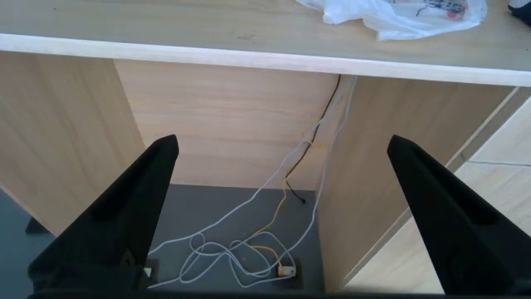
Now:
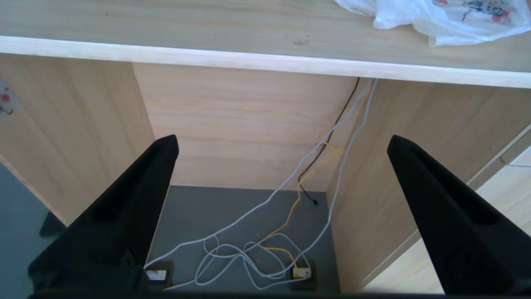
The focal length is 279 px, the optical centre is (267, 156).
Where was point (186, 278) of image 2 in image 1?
[170, 276]
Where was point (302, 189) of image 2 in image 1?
[289, 188]
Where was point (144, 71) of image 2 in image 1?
[125, 68]
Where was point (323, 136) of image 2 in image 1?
[306, 134]
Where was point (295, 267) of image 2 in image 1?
[280, 265]
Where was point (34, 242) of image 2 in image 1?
[20, 240]
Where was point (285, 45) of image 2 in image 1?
[229, 39]
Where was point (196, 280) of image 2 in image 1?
[180, 278]
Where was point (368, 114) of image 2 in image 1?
[350, 112]
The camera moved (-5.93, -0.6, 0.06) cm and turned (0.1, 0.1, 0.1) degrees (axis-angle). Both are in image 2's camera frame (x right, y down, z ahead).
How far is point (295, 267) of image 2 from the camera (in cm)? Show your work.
In image 1: (280, 265)
Lens distortion: small
Corrected for the turn = (280, 265) rotated by (-0.1, -0.1, -0.1) degrees = (280, 266)
Disparity in x = 280 - 295 = -15 px
Pixels from centre = 280 - 267 = 13 px
Depth = (focal length · move right - pixels from centre · move ahead) / disparity = (279 · (-5.93) - 13 · 0.06) / (-15) = (-1654.47 - 0.78) / (-15) = -1655.25 / (-15) = 110.3 cm
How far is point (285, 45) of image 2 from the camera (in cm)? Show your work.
In image 1: (229, 39)
Lens distortion: small
Corrected for the turn = (229, 39) rotated by (-0.1, -0.1, -0.1) degrees = (228, 40)
Disparity in x = 228 - 285 = -57 px
Pixels from centre = 228 - 267 = -39 px
Depth = (focal length · move right - pixels from centre · move ahead) / disparity = (279 · (-5.93) - (-39) · 0.06) / (-57) = (-1654.47 - (-2.34)) / (-57) = -1652.13 / (-57) = 29.0 cm
